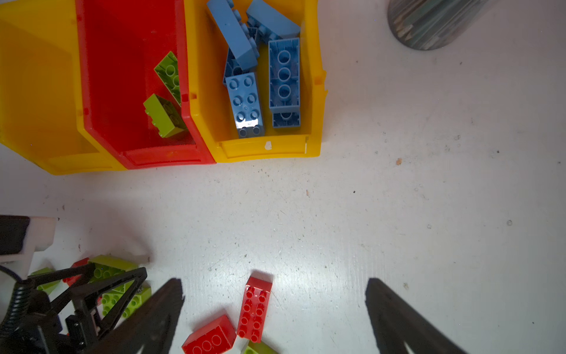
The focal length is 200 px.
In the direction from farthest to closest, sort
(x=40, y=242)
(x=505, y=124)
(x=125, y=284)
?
1. (x=125, y=284)
2. (x=505, y=124)
3. (x=40, y=242)

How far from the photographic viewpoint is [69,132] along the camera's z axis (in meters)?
0.285

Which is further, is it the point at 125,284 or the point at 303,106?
the point at 125,284

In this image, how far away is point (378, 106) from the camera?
0.232m

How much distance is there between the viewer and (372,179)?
23.5 centimetres

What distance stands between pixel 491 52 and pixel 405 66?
8.4cm

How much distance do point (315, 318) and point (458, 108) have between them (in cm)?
28.4

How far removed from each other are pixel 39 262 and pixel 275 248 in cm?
39.4

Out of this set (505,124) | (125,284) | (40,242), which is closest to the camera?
(40,242)

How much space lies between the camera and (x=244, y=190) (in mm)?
262

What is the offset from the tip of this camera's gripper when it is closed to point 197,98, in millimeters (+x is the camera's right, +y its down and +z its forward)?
(-68, -116, 87)

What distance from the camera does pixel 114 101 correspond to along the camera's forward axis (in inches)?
9.08

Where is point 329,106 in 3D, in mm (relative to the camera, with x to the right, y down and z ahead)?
(69, -78, 240)

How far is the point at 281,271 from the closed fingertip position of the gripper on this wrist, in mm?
176

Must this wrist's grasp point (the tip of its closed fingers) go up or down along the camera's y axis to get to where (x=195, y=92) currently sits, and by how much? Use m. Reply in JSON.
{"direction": "up", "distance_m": 0.122}

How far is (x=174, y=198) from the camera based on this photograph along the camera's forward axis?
279 mm

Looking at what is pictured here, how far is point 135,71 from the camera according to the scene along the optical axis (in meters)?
0.262

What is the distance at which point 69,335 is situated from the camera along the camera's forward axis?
0.198 m

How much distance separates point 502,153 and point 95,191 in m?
0.525

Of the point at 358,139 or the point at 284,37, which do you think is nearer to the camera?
the point at 284,37

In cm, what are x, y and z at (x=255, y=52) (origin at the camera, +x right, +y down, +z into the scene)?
(-1.8, -12.0, 20.6)

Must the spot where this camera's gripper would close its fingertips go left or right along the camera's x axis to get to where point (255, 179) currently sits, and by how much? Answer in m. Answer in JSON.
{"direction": "left", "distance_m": 0.023}

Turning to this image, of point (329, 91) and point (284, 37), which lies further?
point (329, 91)

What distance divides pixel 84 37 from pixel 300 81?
22.6 cm

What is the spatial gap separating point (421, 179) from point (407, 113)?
0.238 feet

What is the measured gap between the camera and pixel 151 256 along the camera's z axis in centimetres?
28.8

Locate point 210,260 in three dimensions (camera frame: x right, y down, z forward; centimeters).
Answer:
(-8.6, 10.8, 27.3)
